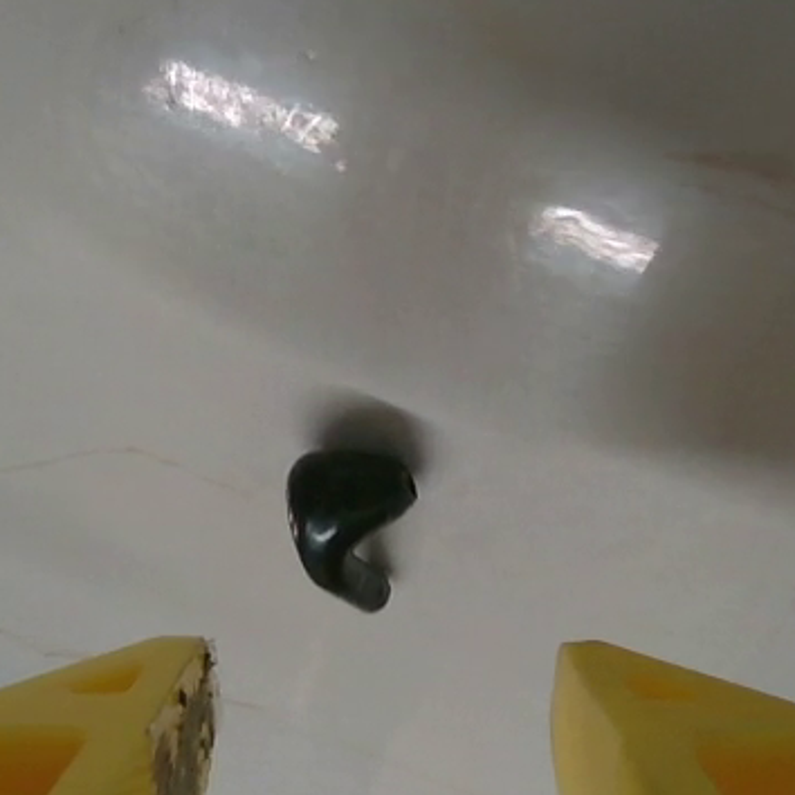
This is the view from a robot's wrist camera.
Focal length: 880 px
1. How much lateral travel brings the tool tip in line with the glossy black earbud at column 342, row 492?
0.5cm left
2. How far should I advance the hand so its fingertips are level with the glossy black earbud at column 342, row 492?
2.3cm
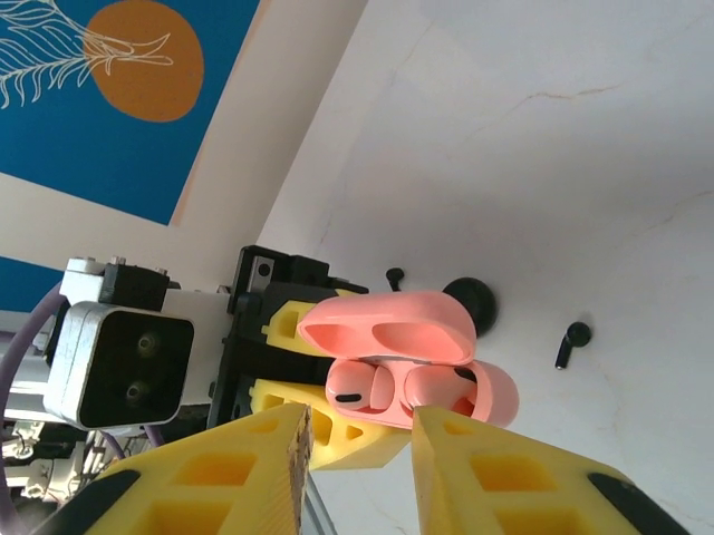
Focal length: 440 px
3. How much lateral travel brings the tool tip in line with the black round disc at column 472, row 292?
8.3cm right
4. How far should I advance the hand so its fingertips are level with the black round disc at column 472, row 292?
21.1cm
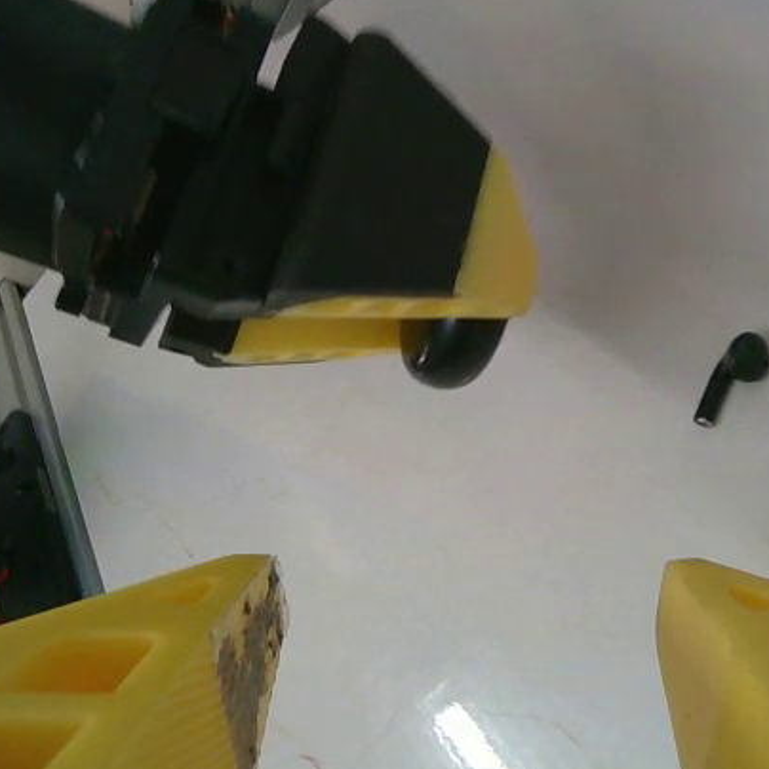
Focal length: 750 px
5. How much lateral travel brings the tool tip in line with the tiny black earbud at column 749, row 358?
8.5cm right
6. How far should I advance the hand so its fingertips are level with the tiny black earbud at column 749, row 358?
12.9cm
